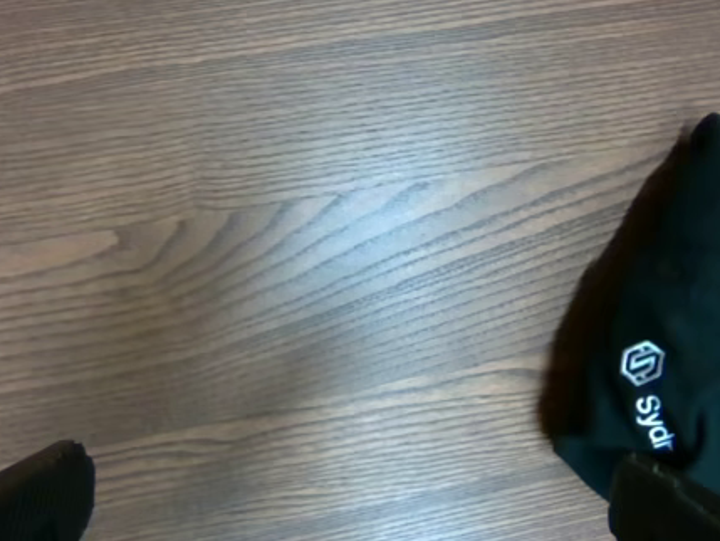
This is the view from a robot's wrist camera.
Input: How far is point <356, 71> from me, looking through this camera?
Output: I'd say 33.2 centimeters.
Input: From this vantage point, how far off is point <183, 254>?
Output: Roughly 31.9 centimeters.
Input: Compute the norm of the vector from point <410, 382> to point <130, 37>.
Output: Estimated: 26.2 centimeters.
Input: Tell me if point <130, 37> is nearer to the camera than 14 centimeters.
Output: Nope.
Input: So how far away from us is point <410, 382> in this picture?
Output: About 33.7 centimeters.
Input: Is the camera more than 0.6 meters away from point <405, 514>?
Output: Nope.
